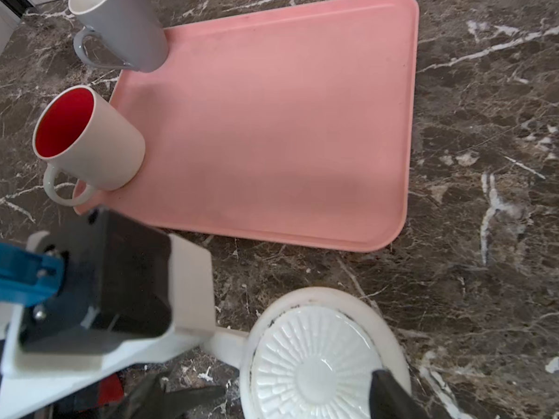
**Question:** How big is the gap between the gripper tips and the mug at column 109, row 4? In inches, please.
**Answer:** About 15.7 inches straight-line.

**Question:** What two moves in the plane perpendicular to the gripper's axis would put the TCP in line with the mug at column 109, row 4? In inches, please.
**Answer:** In the gripper frame, pointing the fingers straight at the mug at column 109, row 4 calls for a shift of 6.6 inches to the left and 4.8 inches up.

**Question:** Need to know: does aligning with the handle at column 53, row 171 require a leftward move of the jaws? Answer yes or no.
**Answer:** Yes.

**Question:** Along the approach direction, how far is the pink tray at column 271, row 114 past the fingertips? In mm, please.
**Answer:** 286 millimeters along the approach axis.

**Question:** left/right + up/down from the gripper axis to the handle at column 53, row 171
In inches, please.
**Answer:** The gripper should go 8.5 inches to the left and 1.0 inches down.

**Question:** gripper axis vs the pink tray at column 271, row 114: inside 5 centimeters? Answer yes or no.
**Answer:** Yes.

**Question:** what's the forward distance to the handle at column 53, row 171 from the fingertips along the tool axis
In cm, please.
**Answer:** About 24.7 centimeters.

